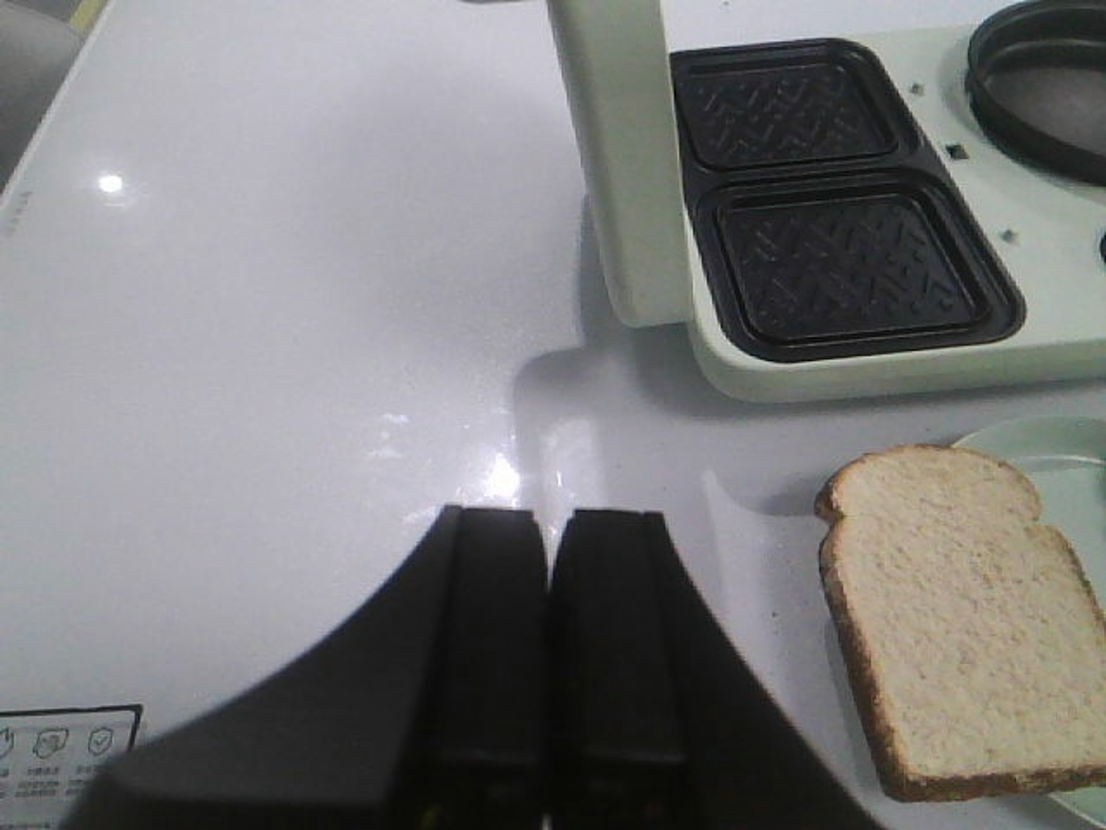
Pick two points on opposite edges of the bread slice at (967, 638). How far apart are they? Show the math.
Real span ≈ 13.8 cm
Edges: (949, 449), (982, 795)
Span in the image = √((982 - 949)² + (795 - 449)²) = 348 px
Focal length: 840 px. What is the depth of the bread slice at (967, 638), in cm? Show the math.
Distance from the camera = focal length · real span / span in the image = 840 · 13.8 / 348 = 33.3 cm
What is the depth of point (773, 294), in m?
0.406
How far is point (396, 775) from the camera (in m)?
0.065
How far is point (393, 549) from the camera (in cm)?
39.2
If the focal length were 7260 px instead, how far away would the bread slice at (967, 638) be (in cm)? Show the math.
Distance from the camera = focal length · real span / span in the image = 7260 · 13.8 / 348 = 287.9 cm
